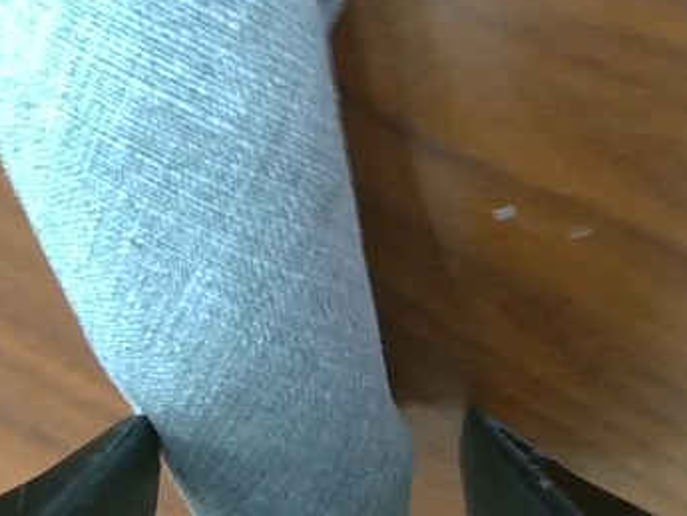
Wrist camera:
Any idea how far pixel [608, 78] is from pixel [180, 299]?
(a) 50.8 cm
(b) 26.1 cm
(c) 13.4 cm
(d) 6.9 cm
(d) 6.9 cm
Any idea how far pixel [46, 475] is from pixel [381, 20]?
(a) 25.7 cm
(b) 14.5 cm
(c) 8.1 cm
(c) 8.1 cm
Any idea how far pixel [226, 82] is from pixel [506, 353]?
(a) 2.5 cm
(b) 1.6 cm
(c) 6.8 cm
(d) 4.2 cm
(c) 6.8 cm
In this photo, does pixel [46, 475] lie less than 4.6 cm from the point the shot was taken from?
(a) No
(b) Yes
(a) No
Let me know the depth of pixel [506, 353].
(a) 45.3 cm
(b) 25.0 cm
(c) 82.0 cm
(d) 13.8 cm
(d) 13.8 cm
